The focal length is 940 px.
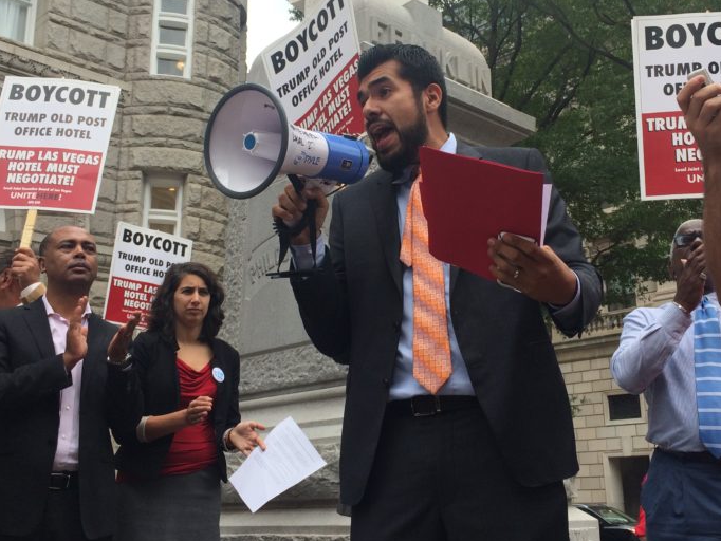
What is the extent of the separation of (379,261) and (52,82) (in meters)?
3.81

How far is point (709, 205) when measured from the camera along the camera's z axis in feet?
6.49

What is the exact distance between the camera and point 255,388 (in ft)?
18.2

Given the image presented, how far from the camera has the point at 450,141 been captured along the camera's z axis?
285 cm

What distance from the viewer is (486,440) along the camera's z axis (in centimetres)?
233

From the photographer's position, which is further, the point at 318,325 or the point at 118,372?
the point at 118,372

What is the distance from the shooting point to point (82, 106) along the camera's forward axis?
563 cm

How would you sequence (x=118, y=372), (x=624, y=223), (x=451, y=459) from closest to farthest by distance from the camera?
(x=451, y=459) < (x=118, y=372) < (x=624, y=223)

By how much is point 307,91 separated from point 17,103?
7.37 ft

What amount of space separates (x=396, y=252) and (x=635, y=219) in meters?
12.8

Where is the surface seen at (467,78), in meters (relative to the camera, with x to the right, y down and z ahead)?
(0.71, -1.27, 6.16)

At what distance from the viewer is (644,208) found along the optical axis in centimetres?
1426

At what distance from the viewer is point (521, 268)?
210cm

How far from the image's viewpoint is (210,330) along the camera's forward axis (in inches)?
177

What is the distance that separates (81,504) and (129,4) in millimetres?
13899

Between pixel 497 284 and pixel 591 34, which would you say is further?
pixel 591 34

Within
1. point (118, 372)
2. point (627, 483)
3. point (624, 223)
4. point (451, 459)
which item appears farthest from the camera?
point (627, 483)

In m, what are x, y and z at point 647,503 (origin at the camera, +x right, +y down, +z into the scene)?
(1.07, 0.87, 3.54)

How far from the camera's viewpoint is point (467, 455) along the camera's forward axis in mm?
2316

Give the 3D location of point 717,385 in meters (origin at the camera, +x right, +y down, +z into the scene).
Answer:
(1.33, 0.43, 3.51)

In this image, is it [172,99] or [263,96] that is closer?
[263,96]

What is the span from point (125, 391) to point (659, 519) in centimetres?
206

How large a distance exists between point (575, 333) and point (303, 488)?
2480 mm
